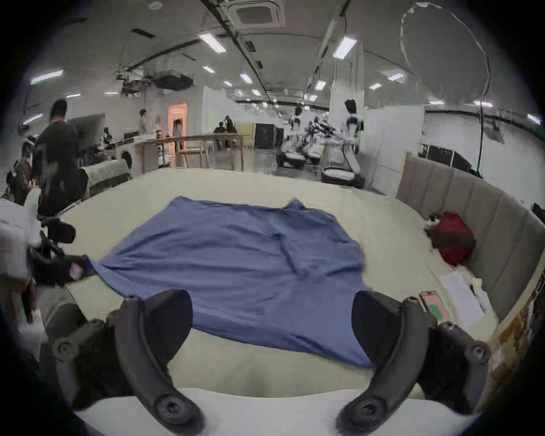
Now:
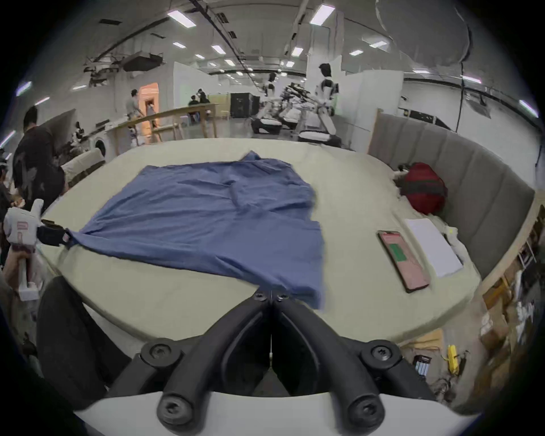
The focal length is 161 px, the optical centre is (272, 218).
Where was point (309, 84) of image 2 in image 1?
[333, 120]
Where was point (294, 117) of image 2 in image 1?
[317, 152]
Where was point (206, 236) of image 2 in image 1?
[265, 304]
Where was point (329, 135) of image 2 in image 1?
[353, 174]
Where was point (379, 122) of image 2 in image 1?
[408, 166]
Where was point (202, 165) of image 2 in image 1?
[241, 207]
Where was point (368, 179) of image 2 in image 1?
[403, 231]
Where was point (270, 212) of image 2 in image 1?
[328, 276]
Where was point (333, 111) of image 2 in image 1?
[357, 149]
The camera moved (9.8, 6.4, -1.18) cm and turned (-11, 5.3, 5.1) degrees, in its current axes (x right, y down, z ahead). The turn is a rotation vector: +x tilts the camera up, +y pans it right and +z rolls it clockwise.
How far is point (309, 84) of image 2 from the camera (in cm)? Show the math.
In image 1: (333, 120)
Lens distortion: too large to triangulate
Depth by eye: about 413.7 cm
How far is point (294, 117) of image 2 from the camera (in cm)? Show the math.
In image 1: (317, 152)
Lens distortion: too large to triangulate
Depth by eye: about 422.6 cm
